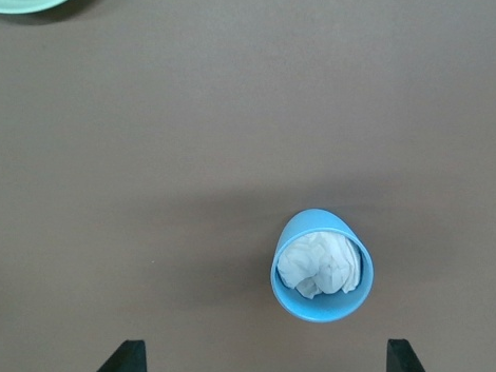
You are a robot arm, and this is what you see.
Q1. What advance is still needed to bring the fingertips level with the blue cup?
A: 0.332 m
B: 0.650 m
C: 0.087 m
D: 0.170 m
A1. D

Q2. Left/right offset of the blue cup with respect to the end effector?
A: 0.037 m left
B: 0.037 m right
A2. B

